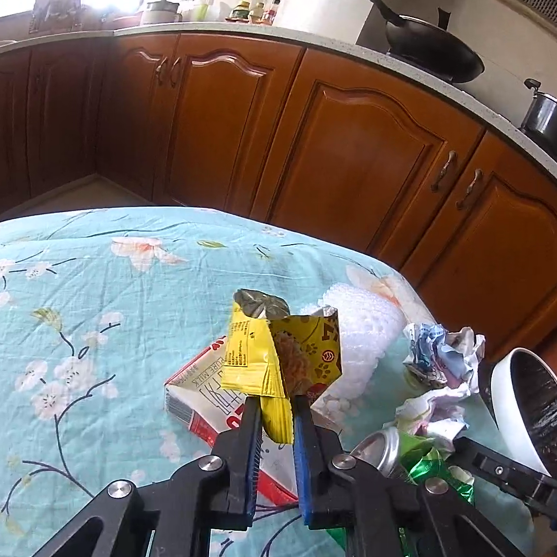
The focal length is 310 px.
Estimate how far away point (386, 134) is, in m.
0.57
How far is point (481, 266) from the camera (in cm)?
61.5
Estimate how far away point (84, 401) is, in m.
0.16
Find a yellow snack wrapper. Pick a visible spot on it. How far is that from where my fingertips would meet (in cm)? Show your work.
Where the fingertips would meet: pixel (272, 404), depth ~ 13.1 cm
Yellow snack wrapper: pixel (278, 359), depth ~ 11.2 cm
Forward = object depth - fingertip depth = 11.2 - 13.1 = -1.9 cm
Right of the fingertips ~ 0.2 cm
Down from the fingertips ~ -2.2 cm
Total distance = sqrt(forward**2 + right**2 + down**2) = sqrt((-1.9)**2 + 0.2**2 + (-2.2)**2) = 2.9 cm
